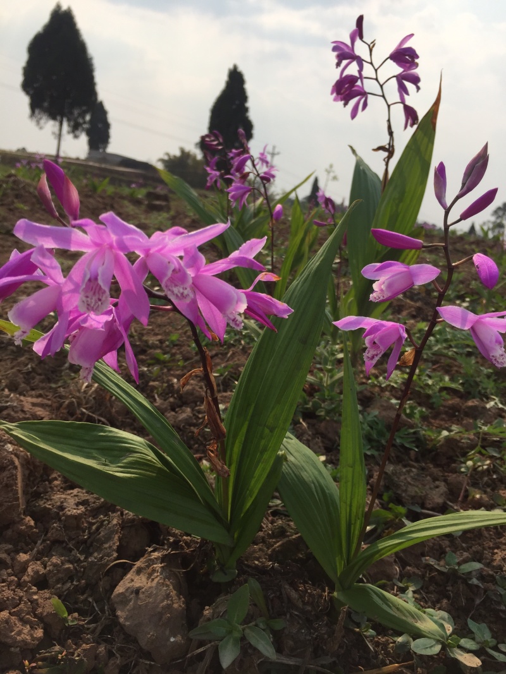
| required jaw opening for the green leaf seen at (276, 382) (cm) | 4.4 |
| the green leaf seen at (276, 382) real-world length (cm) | 25.7 |
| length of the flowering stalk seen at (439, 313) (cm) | 27.9 |
